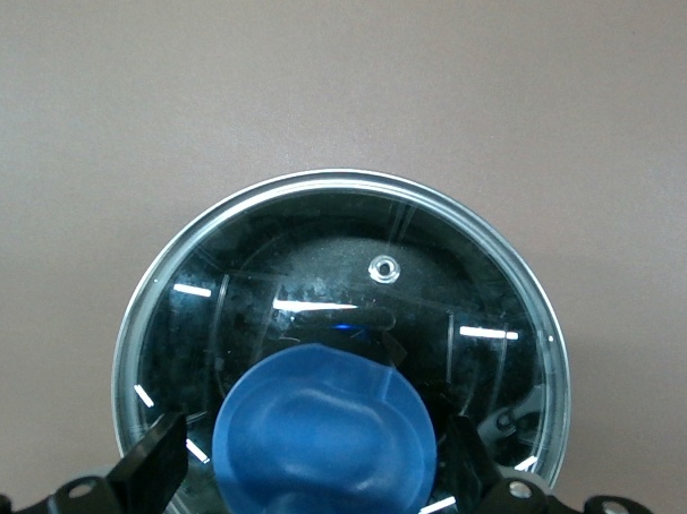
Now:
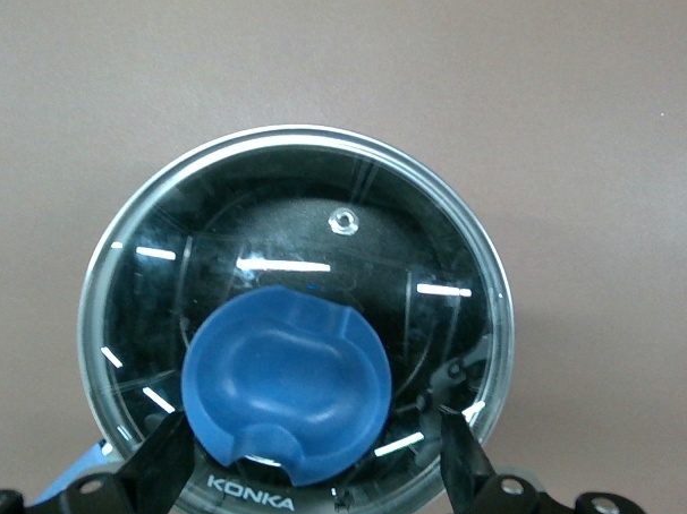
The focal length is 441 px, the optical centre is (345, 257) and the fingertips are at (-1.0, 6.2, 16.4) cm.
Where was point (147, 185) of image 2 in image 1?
[187, 228]
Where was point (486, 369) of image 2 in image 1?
[541, 422]
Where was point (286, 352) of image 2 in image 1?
[323, 414]
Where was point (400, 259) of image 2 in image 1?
[441, 301]
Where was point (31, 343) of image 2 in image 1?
[68, 380]
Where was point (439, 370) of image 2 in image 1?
[486, 421]
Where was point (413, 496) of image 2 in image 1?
out of view
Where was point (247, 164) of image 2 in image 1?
[285, 207]
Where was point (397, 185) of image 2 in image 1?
[439, 227]
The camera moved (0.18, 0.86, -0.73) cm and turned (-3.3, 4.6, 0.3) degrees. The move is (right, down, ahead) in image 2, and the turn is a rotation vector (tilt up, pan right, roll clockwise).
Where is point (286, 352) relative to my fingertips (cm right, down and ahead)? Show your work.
In image 1: (323, 414)
Lens distortion: small
Corrected for the turn = (323, 414) rotated by (3.3, -4.6, -0.3) degrees = (289, 387)
Shift in y = 387 - 352 = 35 px
Pixels from centre = 387 - 257 = 130 px
Depth = (focal length * move down - pixels from centre * move ahead) / shift = (441 * 0.86 - 130 * (-0.73)) / 35 = (379.26 - (-94.9)) / 35 = 474.16 / 35 = 13.5 cm
Right of the camera = (x - centre x) * depth / focal length = (286 - 345) * 13.5 / 441 = -1.8 cm
Down from the camera = (y - centre y) * depth / focal length = (352 - 257) * 13.5 / 441 = 2.9 cm
Offset = (right, down, depth) - fingertips = (-1.8, 2.9, 13.5) - (-1.0, 6.2, 16.4) = (-0.8, -3.3, -2.9) cm
Is that point where the fingertips would close? no
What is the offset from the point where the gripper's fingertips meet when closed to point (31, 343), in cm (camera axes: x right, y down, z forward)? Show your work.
In image 1: (68, 380)
Lens distortion: small
Corrected for the turn = (68, 380) rotated by (3.3, -4.6, -0.3) degrees = (21, 361)
Shift in y = 361 - 343 = 18 px
Pixels from centre = 361 - 257 = 104 px
Depth = (focal length * move down - pixels from centre * move ahead) / shift = (441 * 0.86 - 104 * (-0.73)) / 18 = (379.26 - (-75.92)) / 18 = 455.18 / 18 = 25.3 cm
Right of the camera: about -18.3 cm
Down from the camera: about 5.0 cm
Offset = (right, down, depth) - fingertips = (-18.3, 5.0, 25.3) - (-1.0, 6.2, 16.4) = (-17.3, -1.2, 8.9) cm
Is that point where the fingertips would close? no
